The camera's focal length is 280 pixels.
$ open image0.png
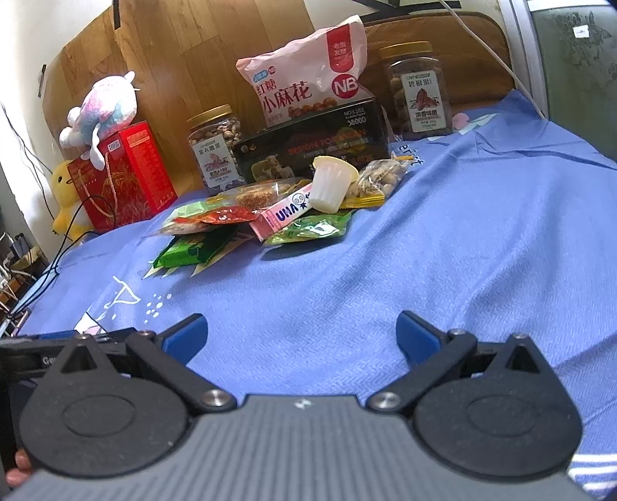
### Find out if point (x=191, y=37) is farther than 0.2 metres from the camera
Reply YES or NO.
YES

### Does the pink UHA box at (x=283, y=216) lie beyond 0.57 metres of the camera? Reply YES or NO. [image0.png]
NO

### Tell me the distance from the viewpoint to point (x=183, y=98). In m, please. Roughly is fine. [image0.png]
0.51

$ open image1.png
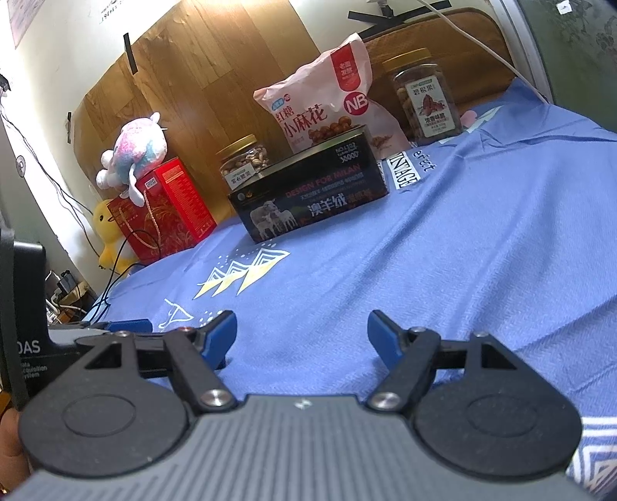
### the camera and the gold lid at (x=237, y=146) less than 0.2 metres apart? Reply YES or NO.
NO

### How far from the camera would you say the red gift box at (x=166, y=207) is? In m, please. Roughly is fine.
0.57

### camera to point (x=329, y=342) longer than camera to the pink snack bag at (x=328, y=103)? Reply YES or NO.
NO

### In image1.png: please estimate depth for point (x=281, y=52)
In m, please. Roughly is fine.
0.48

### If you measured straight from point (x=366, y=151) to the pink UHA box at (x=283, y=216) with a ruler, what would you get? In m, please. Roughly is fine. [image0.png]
0.14

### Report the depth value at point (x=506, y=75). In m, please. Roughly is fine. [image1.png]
0.40

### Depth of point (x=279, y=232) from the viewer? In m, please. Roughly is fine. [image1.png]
0.39

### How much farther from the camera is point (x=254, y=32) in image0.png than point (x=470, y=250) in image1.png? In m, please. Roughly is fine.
0.25

